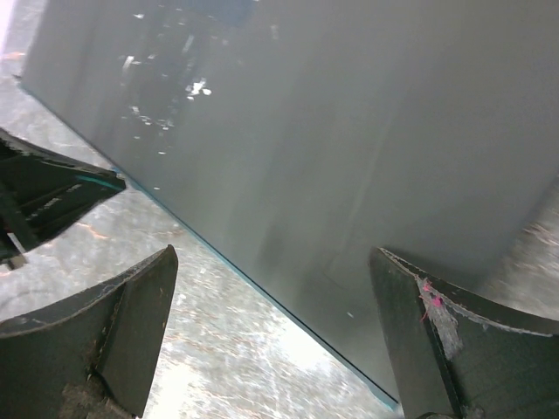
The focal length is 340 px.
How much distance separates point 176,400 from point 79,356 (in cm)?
21.9

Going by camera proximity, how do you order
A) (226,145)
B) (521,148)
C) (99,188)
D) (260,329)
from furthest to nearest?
(99,188) → (260,329) → (226,145) → (521,148)

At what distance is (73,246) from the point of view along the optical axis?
347mm

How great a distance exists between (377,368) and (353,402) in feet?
0.202

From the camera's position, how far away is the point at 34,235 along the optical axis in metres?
0.221

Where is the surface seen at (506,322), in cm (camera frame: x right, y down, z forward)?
(4.9, 2.4, 7.2)

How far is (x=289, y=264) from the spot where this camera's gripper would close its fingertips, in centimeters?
2.9

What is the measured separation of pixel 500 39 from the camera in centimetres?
13.8

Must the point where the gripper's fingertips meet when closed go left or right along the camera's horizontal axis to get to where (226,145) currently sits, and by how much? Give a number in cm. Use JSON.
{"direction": "left", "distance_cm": 2.9}

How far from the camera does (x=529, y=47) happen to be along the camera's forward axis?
132mm

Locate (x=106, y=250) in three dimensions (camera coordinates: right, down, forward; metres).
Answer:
(-0.161, 0.037, 0.320)

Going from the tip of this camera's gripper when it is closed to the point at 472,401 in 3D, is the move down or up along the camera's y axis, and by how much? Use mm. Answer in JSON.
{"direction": "down", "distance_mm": 21}

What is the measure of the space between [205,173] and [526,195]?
0.532 feet

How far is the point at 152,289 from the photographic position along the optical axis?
120 millimetres

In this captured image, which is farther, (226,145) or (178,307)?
(178,307)

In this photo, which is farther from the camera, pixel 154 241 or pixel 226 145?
pixel 154 241

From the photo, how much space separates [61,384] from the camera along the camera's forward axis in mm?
70

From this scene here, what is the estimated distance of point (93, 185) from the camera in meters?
0.253

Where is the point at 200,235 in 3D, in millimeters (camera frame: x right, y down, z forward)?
(-47, 15, 208)

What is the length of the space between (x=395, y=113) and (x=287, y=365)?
0.535ft

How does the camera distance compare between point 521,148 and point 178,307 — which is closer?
point 521,148

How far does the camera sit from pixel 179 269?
27.2 centimetres

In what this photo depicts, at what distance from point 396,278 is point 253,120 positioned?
0.121 metres

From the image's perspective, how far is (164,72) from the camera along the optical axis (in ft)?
0.783

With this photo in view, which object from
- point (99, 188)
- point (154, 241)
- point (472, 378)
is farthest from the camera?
point (154, 241)

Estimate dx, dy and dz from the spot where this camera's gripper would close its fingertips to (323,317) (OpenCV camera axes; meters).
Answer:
(0.024, 0.031, 0.015)

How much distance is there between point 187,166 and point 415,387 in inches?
6.83
